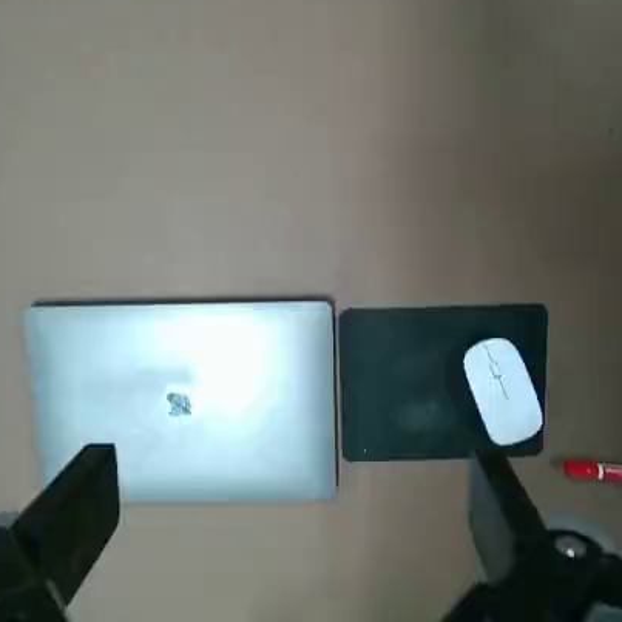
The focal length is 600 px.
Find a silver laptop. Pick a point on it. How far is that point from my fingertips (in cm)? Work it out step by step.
Where the fingertips would meet: at (298, 454), depth ≈ 15.6 cm
Silver laptop: at (212, 394), depth ≈ 60.1 cm
Ahead = object depth − fingertip depth = 60.1 − 15.6 = 44.5 cm
Right of the fingertips ≈ -11.0 cm
Down from the fingertips ≈ 8.4 cm
Straight-line distance = √(ahead² + right² + down²) = √(44.5² + (-11.0)² + 8.4²) = 46.6 cm
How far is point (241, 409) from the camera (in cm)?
60.4
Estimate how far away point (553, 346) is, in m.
0.602
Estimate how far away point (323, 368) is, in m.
0.598
